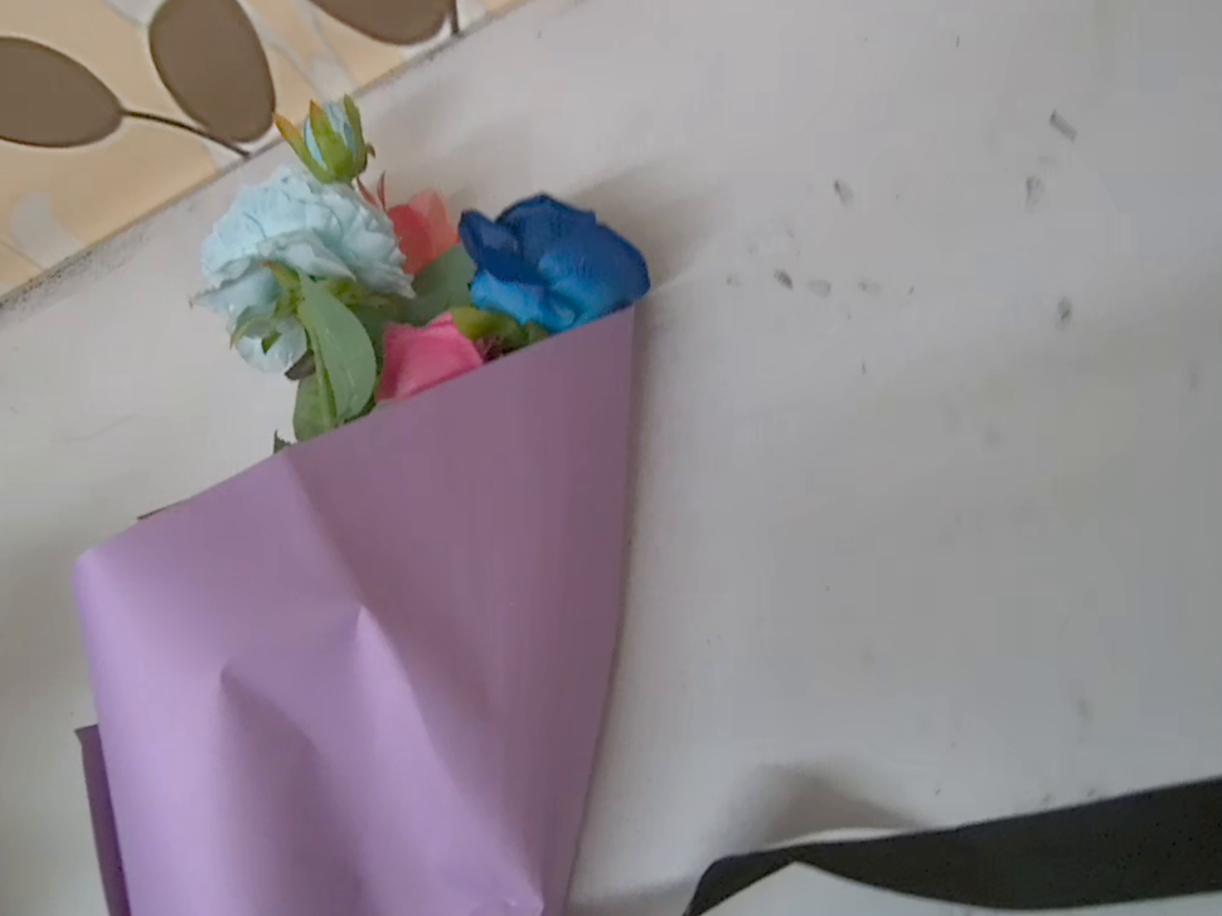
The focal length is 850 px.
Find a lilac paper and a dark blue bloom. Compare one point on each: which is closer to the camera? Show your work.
Lilac paper: at (352, 625), depth: about 22.5 cm
Dark blue bloom: at (562, 269), depth: about 29.6 cm
Depths: 22.5 < 29.6
Answer: lilac paper
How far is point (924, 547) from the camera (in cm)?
25.8
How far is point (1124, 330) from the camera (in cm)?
25.2
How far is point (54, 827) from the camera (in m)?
0.393
